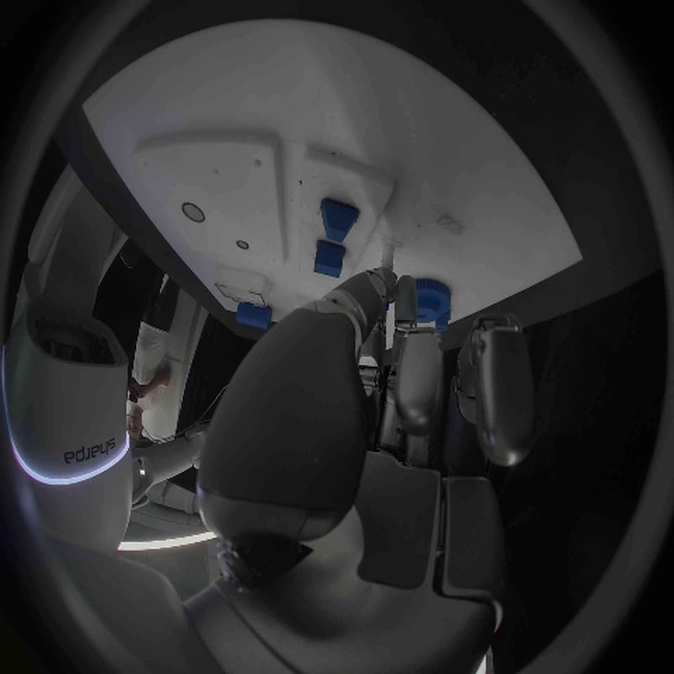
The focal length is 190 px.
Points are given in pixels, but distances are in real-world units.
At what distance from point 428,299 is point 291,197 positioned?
0.456ft

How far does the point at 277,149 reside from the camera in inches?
3.14

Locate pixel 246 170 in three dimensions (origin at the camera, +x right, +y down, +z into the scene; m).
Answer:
(-0.055, -0.078, 0.087)

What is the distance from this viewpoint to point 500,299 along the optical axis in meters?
0.16

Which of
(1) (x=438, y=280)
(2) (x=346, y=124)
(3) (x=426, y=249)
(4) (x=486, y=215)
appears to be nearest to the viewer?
(2) (x=346, y=124)

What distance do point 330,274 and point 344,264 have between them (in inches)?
0.94

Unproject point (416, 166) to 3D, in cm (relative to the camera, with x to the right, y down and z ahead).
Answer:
(4.0, -7.3, 8.1)

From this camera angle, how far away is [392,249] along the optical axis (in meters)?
0.14

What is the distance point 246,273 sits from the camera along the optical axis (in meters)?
0.22

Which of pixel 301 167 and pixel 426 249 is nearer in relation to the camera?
pixel 301 167

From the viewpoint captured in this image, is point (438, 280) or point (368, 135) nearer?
point (368, 135)

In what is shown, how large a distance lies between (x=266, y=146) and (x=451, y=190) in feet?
0.34

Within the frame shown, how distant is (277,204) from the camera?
11.0 centimetres

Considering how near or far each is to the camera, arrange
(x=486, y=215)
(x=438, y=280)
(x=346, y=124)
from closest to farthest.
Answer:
(x=346, y=124) < (x=486, y=215) < (x=438, y=280)

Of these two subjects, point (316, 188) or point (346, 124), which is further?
point (316, 188)

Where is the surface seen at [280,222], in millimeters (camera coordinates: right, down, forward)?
(-44, -68, 127)

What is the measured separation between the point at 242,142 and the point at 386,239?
109 millimetres

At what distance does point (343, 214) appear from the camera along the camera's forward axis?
103 millimetres

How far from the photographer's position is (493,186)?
7.2cm

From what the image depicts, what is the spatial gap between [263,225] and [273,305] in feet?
0.62

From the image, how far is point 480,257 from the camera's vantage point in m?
0.12

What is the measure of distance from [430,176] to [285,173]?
0.08 meters

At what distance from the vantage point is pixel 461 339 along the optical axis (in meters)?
0.28
